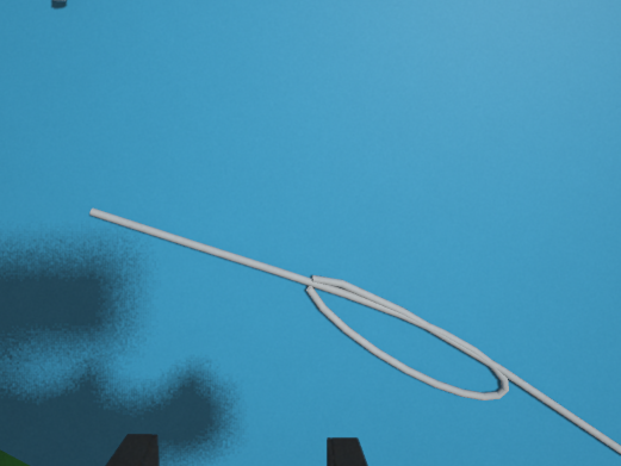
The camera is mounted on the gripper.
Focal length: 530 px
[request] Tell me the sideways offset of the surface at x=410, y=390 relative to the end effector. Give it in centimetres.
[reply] Right 5.6 centimetres
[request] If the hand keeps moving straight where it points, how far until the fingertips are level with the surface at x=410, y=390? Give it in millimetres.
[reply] 106 millimetres
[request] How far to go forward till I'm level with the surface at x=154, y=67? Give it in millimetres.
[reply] 107 millimetres
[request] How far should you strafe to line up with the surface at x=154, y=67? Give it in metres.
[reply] Left 0.042 metres
